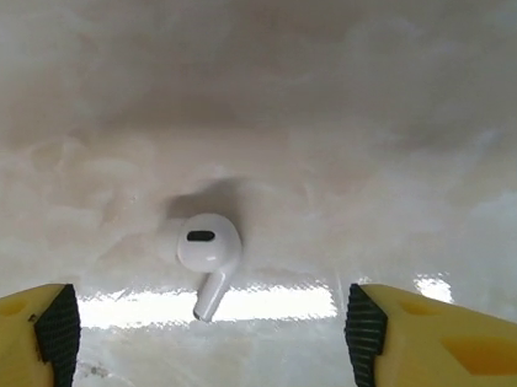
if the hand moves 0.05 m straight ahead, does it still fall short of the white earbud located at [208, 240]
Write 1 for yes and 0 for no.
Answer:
0
